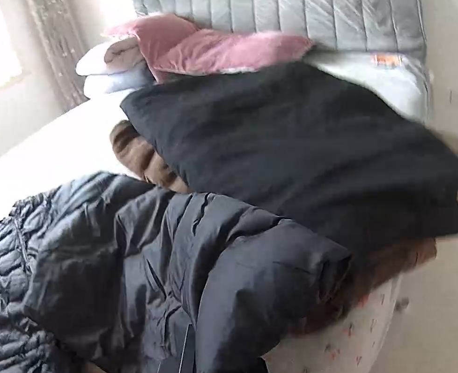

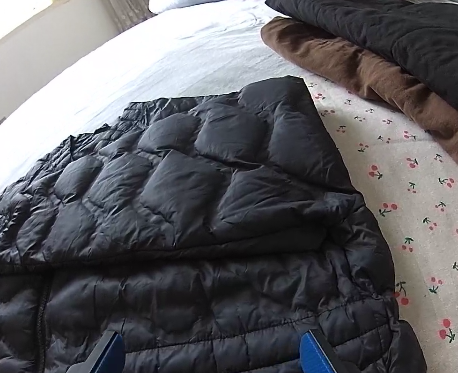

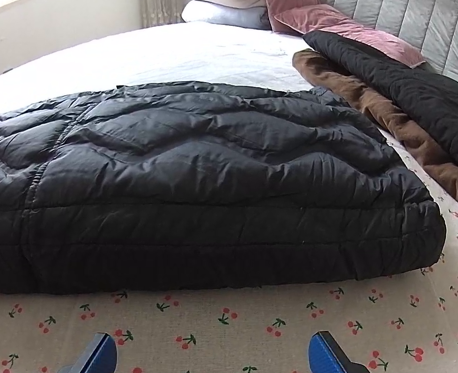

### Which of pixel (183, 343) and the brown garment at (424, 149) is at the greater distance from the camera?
The brown garment at (424, 149).

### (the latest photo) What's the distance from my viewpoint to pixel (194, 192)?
16.7 cm.

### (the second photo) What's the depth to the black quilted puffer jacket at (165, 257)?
19.8 cm.

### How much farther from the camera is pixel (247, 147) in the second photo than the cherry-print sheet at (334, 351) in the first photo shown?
6.5 cm.

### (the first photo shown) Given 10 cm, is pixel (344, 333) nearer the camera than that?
No.

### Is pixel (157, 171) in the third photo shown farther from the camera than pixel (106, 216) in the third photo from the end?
No.

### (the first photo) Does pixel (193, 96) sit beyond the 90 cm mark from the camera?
No.

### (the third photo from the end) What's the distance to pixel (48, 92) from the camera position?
221.8 cm.

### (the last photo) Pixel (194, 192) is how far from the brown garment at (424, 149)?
37.1 cm.

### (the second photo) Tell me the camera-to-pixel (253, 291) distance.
17.3 cm.

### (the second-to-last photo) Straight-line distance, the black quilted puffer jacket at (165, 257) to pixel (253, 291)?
6.8 cm.

